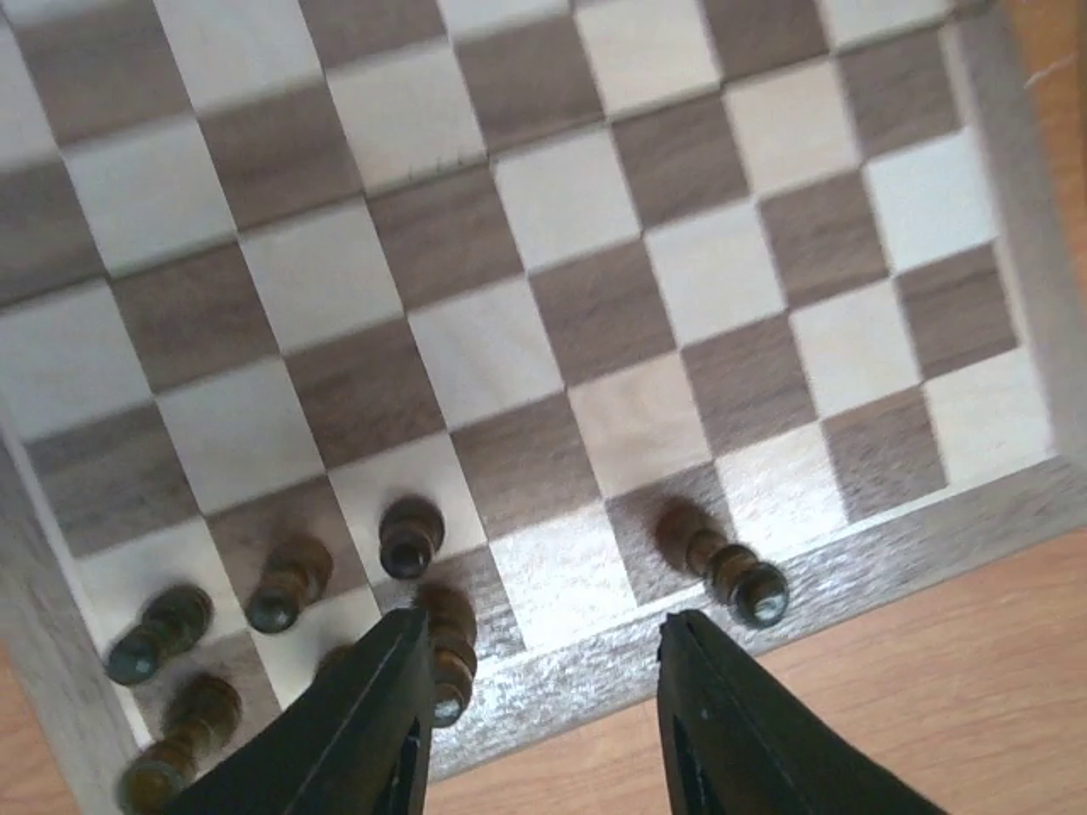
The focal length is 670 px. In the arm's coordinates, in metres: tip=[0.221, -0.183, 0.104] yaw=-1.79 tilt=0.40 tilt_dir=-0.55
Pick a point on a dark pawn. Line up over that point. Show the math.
Dark pawn: pixel (413, 527)
Spot straight below the gripper: (508, 533)
Error right in the picture: about -0.022 m
Error up in the picture: about 0.007 m
Picture right, in the arm's axes = (cos(yaw), sin(yaw)) = (cos(-1.79), sin(-1.79)) = (-0.217, -0.976)
Picture up, in the arm's axes = (-sin(yaw), cos(yaw)) = (0.976, -0.217)
Move = error right * picture right + error up * picture up = -0.022 * (-0.217, -0.976) + 0.007 * (0.976, -0.217) = (0.012, 0.020) m
New position = tip + move = (0.221, -0.183) + (0.012, 0.020) = (0.233, -0.163) m
Distance to move = sqrt(0.012^2 + 0.020^2) = 0.023 m
Already lined up (within 0.02 m)? 0.023 >= 0.02, so no
